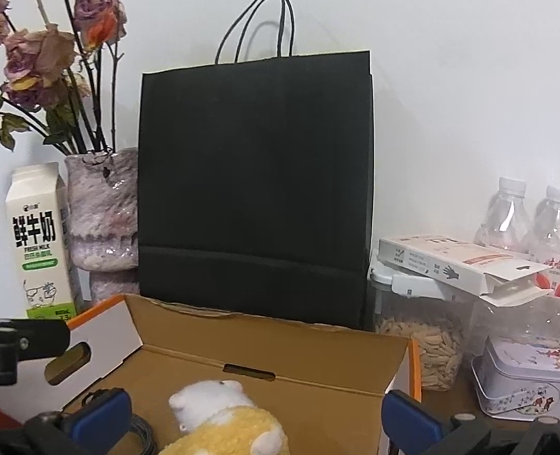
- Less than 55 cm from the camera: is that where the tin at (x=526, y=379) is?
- Yep.
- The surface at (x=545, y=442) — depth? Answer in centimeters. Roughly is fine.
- 7 cm.
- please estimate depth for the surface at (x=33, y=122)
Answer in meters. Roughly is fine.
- 0.44 m.
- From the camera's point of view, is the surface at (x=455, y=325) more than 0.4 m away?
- Nope.
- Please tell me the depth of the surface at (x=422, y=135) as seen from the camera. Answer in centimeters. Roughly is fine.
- 42 cm.
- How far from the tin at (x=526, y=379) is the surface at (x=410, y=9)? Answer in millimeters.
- 421 mm.
